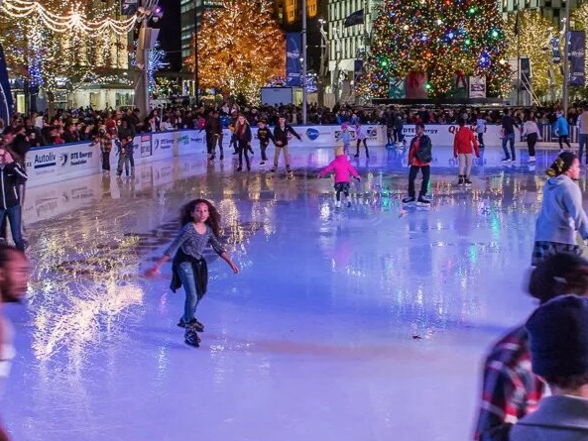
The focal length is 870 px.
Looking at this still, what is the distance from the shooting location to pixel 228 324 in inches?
311

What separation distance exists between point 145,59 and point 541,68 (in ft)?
130

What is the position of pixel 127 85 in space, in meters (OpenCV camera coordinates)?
(-10.79, -8.89, 58.27)

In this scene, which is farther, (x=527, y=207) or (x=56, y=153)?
(x=56, y=153)

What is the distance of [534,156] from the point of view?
94.0 ft

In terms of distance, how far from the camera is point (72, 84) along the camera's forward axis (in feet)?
138

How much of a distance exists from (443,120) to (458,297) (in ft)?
91.8

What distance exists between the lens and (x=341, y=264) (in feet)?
34.3

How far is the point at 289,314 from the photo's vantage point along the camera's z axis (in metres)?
8.19

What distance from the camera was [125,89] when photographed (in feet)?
205

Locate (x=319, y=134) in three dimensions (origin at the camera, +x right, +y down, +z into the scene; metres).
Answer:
(1.06, -3.47, 35.00)

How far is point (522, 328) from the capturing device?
8.06ft

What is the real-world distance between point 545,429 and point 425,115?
35471 millimetres

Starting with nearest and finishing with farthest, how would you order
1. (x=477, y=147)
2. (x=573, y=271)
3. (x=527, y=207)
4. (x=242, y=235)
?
(x=573, y=271)
(x=242, y=235)
(x=527, y=207)
(x=477, y=147)

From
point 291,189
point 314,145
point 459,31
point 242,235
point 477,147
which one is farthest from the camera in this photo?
point 459,31

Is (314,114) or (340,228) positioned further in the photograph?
(314,114)

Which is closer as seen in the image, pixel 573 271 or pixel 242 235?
pixel 573 271

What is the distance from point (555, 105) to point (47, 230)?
40.7 meters

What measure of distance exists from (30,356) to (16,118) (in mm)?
19265

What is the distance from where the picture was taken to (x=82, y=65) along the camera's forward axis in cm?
4137

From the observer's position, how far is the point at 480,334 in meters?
7.27

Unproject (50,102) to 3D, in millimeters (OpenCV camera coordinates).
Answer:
(-11623, -5743, 43352)

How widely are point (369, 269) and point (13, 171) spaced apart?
13.4ft
